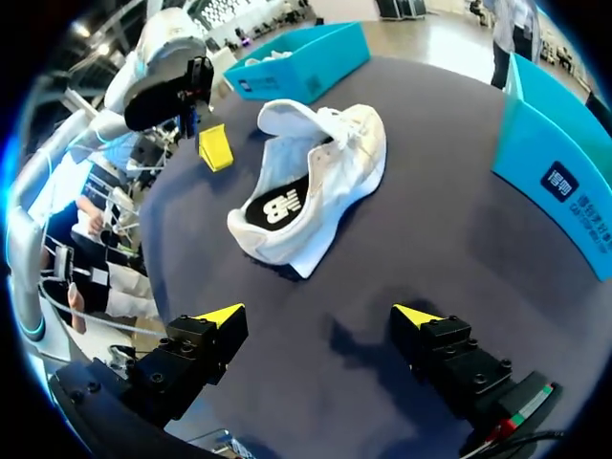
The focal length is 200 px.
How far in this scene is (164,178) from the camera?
0.608 metres

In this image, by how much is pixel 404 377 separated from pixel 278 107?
0.326m

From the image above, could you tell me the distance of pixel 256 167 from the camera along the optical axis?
384 mm

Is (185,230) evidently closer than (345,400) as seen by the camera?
No

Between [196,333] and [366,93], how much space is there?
1.614 ft

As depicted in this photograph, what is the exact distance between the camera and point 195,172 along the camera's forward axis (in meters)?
0.494

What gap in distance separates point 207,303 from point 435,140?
0.491m

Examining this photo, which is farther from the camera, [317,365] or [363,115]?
[363,115]

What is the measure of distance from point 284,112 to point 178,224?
0.438 m

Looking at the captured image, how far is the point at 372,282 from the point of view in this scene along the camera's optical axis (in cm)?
23.6

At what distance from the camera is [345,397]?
19.3 cm

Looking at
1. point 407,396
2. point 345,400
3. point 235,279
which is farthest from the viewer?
point 235,279

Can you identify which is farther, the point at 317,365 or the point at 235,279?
the point at 235,279

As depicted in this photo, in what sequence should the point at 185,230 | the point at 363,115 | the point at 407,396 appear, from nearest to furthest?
the point at 407,396, the point at 363,115, the point at 185,230

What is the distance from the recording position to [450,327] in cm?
6.5

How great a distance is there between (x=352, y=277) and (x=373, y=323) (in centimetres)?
6.4

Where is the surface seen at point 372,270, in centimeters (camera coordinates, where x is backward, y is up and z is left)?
(-24.1, -4.3, -6.5)

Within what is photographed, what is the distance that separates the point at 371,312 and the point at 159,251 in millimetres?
568

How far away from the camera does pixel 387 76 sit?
1.198ft

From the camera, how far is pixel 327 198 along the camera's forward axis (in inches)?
8.29

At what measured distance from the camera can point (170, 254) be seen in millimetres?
410

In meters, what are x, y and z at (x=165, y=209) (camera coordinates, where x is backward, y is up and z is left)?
(-0.501, 0.081, 0.489)

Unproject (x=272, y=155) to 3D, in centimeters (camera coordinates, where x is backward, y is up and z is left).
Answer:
(-22.4, 9.6, 5.7)
